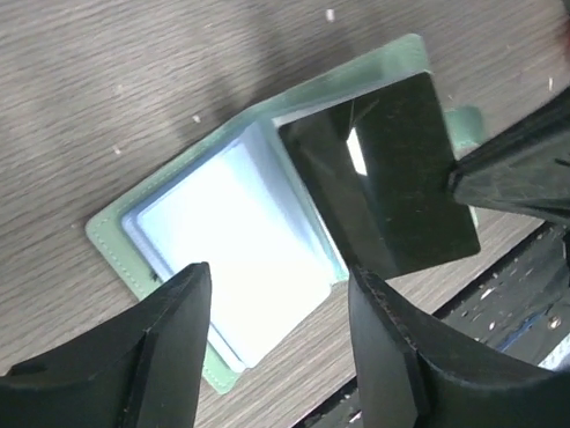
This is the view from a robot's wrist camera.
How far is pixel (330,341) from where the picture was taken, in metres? around 0.273 metres
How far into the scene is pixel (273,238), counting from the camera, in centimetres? around 22.6 centimetres
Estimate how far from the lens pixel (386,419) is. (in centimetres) around 9.5 centimetres
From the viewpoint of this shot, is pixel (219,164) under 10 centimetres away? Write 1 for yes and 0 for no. 0
